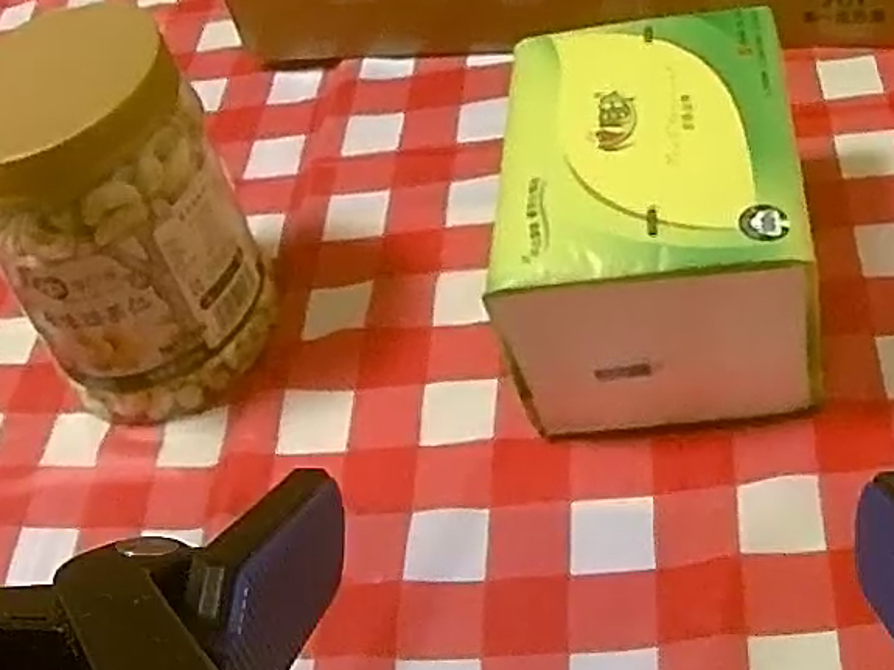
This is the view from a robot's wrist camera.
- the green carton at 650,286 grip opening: 9.5 centimetres
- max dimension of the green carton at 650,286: 14.5 centimetres
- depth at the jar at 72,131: 35.4 centimetres
